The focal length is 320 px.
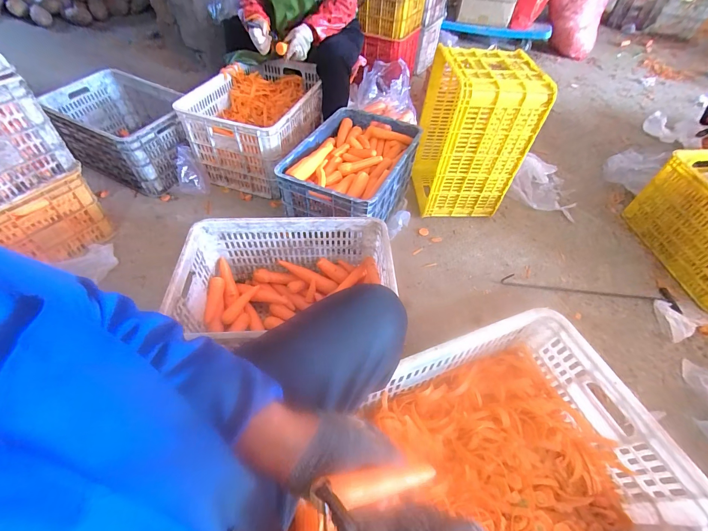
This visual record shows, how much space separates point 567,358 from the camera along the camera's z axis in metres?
0.68

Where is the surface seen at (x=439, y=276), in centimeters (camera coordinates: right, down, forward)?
(30.8, 4.1, 114.4)

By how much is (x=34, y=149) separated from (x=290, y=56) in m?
0.95

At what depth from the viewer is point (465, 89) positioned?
0.93 m

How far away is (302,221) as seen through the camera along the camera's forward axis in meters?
0.88

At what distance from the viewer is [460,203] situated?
127.5cm

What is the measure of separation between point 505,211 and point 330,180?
784 millimetres

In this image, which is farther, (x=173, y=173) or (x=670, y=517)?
(x=173, y=173)

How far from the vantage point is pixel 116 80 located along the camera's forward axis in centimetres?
145.2

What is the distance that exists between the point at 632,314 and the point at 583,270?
0.677 ft

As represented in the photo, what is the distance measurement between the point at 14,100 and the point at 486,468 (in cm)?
143.8

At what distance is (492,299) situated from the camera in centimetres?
108.1

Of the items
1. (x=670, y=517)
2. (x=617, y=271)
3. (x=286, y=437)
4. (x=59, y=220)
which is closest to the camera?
(x=286, y=437)

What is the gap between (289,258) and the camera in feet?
3.26

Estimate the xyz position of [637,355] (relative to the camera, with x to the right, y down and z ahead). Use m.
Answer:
(0.889, 0.283, 1.001)

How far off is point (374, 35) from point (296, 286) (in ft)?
5.18

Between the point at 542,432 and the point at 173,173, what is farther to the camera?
the point at 173,173

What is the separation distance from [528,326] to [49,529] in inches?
30.88

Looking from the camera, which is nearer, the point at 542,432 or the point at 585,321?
the point at 542,432

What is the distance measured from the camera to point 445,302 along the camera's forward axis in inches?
42.30

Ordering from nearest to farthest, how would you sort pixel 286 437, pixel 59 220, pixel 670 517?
pixel 286 437
pixel 670 517
pixel 59 220

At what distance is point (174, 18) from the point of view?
6.401 feet

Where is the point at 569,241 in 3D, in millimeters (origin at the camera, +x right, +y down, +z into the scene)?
(882, -97, 1309)
